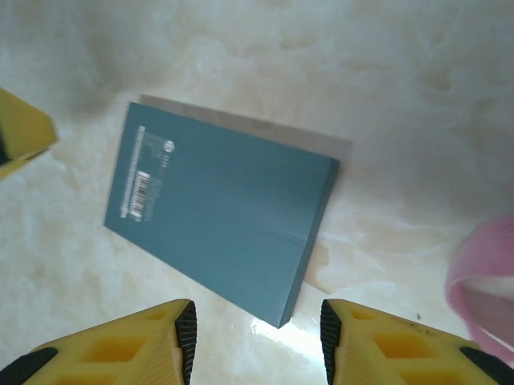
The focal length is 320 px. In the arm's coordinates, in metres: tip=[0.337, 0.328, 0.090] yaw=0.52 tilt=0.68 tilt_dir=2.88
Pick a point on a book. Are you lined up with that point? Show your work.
Book: at (225, 208)
Going straight down, the gripper lands at: (334, 265)
Gap right in the image ≈ -0.056 m
Gap up in the image ≈ 0.029 m
Image right, in the arm's axes = (cos(yaw), sin(yaw)) = (cos(0.52), sin(0.52)) = (0.868, 0.497)
Image up, in the arm's axes = (-sin(yaw), cos(yaw)) = (-0.497, 0.868)
Move = gap right * image right + gap up * image up = -0.056 * (0.868, 0.497) + 0.029 * (-0.497, 0.868) = (-0.063, -0.003) m
Goal = tip + move = (0.337, 0.328) + (-0.063, -0.003) = (0.274, 0.325) m
Length of the move = sqrt((-0.063)^2 + (-0.003)^2) = 0.063 m
Lined up (within 0.02 m)? 0.063 >= 0.02, so no
